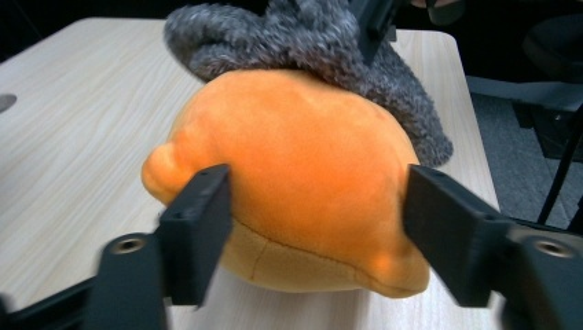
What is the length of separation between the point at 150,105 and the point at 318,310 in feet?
0.883

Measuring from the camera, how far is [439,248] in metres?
0.080

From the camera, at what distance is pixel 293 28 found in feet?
0.391

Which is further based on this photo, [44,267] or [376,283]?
[44,267]

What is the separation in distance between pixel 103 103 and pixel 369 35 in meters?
0.315

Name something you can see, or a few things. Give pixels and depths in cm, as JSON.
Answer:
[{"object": "single orange plush", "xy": [296, 179], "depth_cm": 9.1}]

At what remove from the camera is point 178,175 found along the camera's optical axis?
0.318 ft

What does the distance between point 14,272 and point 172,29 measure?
197mm

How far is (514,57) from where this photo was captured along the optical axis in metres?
1.038

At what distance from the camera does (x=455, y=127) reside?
0.879ft

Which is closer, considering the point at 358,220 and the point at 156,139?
the point at 358,220

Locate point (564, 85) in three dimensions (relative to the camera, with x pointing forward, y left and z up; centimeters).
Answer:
(114.4, -105.3, 30.6)

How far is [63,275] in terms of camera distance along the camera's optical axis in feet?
0.637

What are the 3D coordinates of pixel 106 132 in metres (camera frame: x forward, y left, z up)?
(0.294, 0.183, 0.032)

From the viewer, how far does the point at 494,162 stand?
107.3cm

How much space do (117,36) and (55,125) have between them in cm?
21.7

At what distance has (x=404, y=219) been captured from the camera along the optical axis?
3.80 inches

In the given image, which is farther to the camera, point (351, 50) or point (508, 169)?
point (508, 169)
